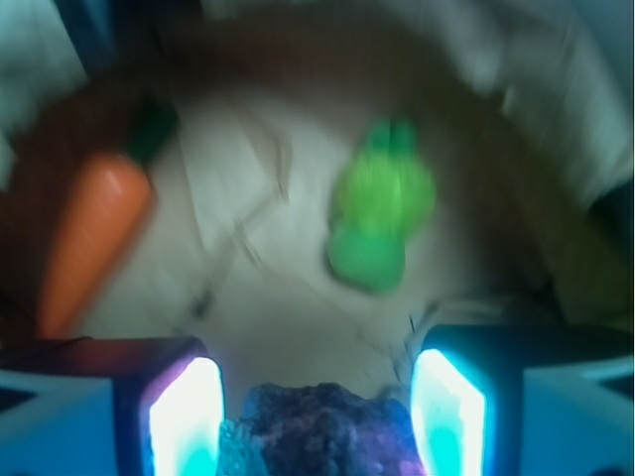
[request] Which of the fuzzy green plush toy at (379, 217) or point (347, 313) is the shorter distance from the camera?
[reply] The fuzzy green plush toy at (379, 217).
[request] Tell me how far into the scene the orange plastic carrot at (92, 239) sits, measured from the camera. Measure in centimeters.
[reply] It's 14.4 centimeters away.
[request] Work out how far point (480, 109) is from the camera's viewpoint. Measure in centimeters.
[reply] It's about 12.2 centimeters away.
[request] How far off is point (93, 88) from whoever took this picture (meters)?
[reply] 0.156 meters, roughly.
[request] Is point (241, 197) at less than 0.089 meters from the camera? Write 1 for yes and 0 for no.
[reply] 0
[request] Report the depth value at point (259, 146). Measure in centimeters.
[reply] Depth: 17.0 centimeters.
